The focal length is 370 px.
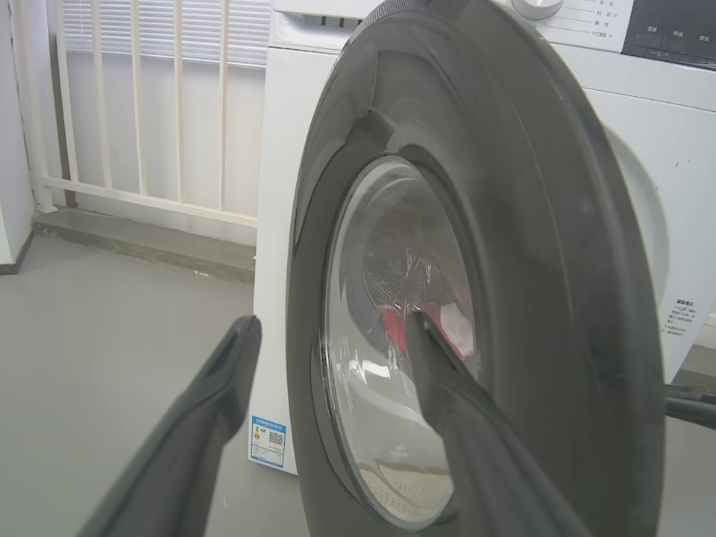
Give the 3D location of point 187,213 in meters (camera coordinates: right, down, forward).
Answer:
(-0.653, -0.210, 1.356)

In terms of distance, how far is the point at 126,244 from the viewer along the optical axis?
1396mm

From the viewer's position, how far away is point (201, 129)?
3.945 ft

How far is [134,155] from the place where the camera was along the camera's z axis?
4.232 ft

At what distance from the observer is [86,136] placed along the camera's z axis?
1.292 m

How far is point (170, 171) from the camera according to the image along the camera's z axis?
129.7 cm

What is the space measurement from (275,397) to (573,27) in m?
0.640

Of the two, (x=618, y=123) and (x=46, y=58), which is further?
(x=46, y=58)

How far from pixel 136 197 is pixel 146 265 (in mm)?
270

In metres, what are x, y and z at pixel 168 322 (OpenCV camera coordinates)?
(-0.568, 0.162, 1.065)

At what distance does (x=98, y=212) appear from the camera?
1.519 meters

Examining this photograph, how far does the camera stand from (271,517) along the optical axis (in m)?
0.614

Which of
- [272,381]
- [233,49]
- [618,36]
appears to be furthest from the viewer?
[233,49]

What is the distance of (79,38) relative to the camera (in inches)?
44.42

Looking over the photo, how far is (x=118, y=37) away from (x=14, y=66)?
398 millimetres

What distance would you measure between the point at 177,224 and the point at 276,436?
3.698ft

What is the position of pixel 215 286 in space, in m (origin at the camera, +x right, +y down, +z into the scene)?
(-0.518, 0.067, 1.305)

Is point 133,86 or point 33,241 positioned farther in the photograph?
point 33,241

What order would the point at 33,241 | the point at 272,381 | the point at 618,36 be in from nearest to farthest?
the point at 618,36 < the point at 272,381 < the point at 33,241

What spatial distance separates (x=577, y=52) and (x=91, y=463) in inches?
38.02

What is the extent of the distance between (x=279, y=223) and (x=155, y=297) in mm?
913

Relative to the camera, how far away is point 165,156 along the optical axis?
1271 mm
